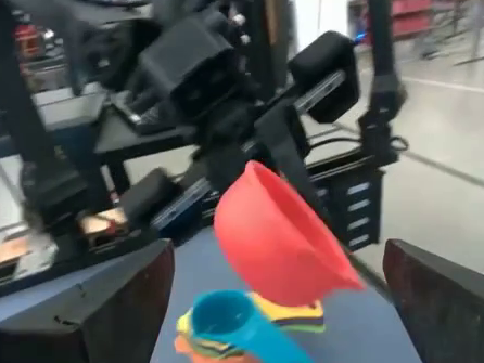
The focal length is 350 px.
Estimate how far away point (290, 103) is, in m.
0.216
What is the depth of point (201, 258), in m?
0.536
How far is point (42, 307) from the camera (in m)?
0.064
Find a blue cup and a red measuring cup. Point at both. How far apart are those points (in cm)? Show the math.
Blue cup: pixel (229, 321), depth ≈ 36.1 cm
Red measuring cup: pixel (282, 250), depth ≈ 12.5 cm
Gap across the image ≈ 11.6 cm
Depth gap = 36.1 − 12.5 = 23.6 cm
Straight-line distance = √(gap across the image² + depth gap²) = √(11.6² + 23.6²) = 26.3 cm
